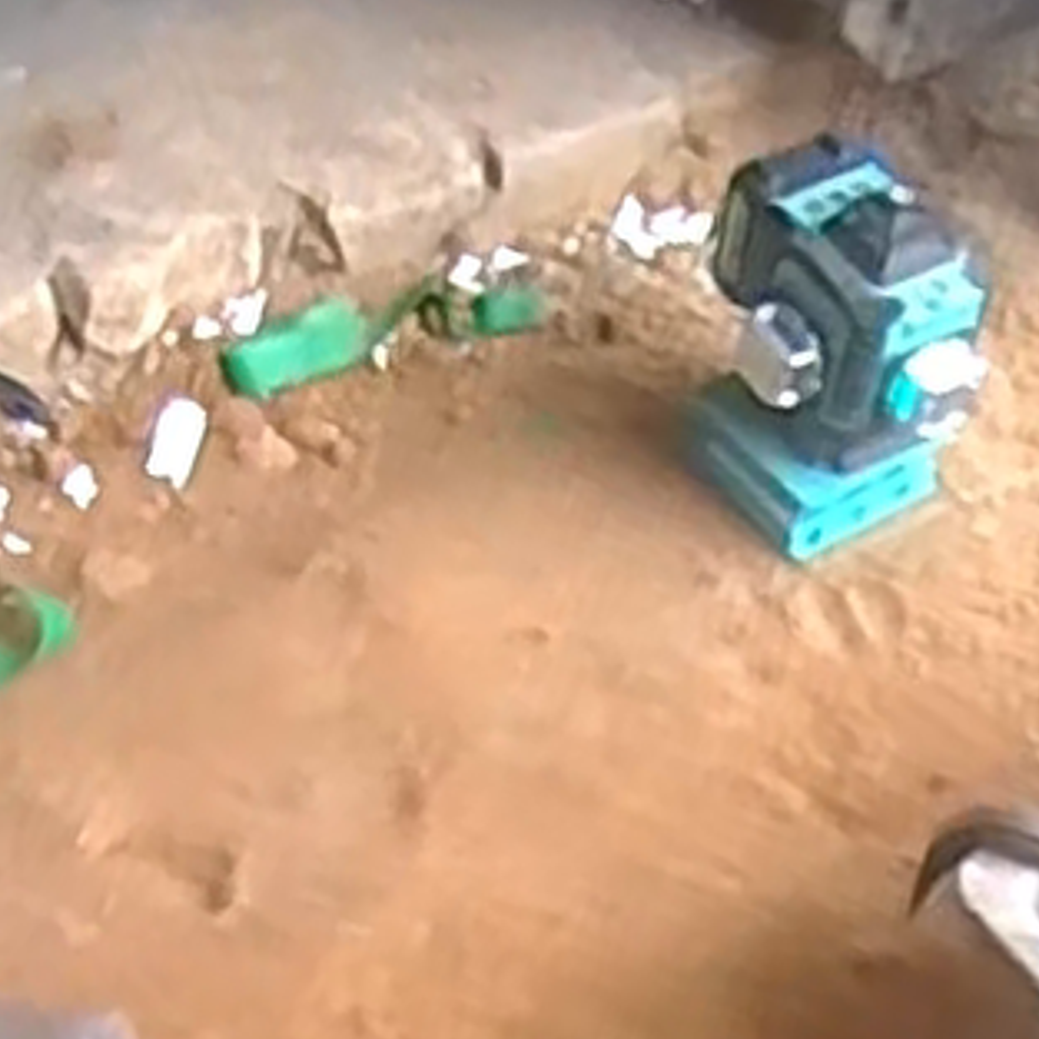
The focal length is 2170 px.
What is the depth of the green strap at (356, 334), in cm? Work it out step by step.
Endpoints: (219, 368), (534, 286)
Actual size ≈ 17.4 cm
Size in pixels = √((534 − 219)² + (368 − 286)²) = 325 px
Distance from the camera = focal length × actual size ÷ size in pixels = 2170 × 17.4 ÷ 325 = 116.2 cm
